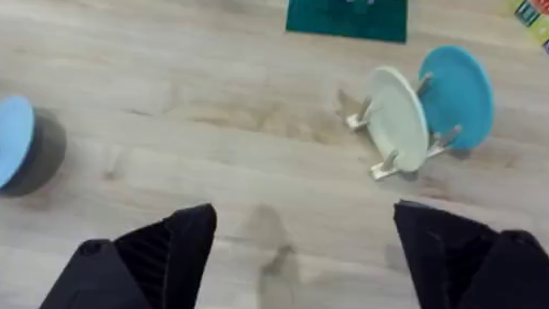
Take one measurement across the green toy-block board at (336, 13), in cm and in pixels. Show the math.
Physical span ≈ 15.7 cm
Opposite edges: (288, 10), (405, 19)
Span in the image = sqrt((405 - 288)^2 + (19 - 10)^2) = 117 px
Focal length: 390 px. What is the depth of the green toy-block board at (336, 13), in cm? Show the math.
Distance = focal length * physical span / span in the image = 390 * 15.7 / 117 = 52.3 cm
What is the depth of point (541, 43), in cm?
53.0
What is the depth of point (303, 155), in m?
0.476
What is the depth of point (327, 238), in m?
0.451
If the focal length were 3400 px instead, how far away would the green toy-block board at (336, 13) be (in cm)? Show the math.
Distance = focal length * physical span / span in the image = 3400 * 15.7 / 117 = 456.2 cm
